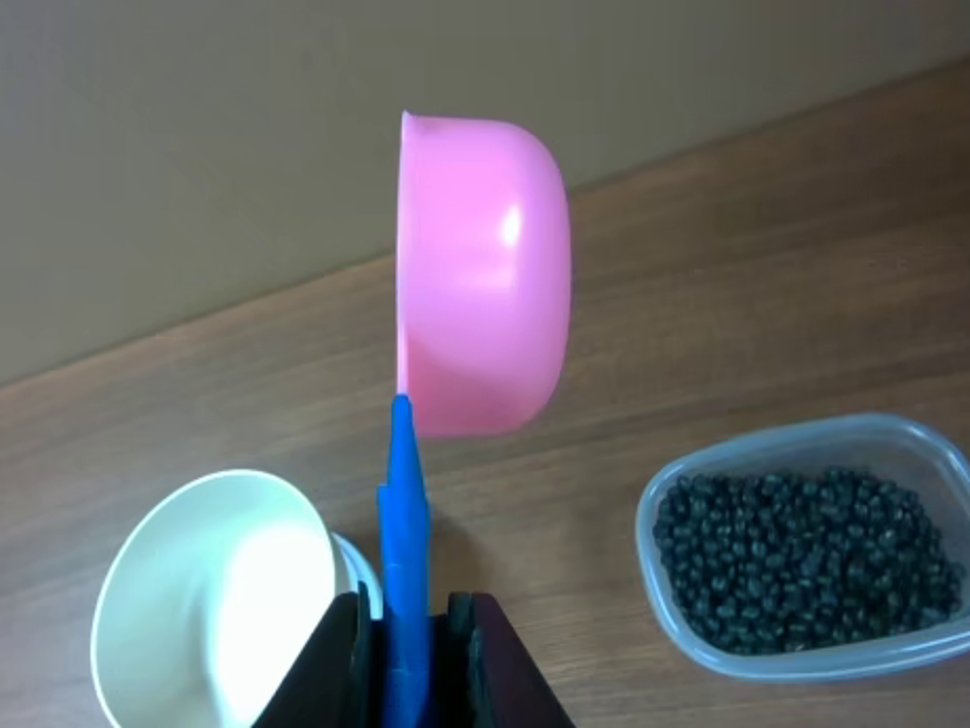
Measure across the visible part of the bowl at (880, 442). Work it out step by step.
Physical span: about 12.3 cm
Edge pixels: (807, 424), (853, 677)
Span in pixels = sqrt((853 - 807)^2 + (677 - 424)^2) = 257 px
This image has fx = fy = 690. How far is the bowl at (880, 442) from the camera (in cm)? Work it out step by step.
Depth = focal length * physical span / span in pixels = 690 * 12.3 / 257 = 33.0 cm
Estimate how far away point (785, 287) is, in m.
0.483
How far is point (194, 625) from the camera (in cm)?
46.3
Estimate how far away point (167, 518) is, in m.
0.454
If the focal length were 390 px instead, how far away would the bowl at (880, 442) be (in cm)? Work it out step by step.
Depth = focal length * physical span / span in pixels = 390 * 12.3 / 257 = 18.7 cm
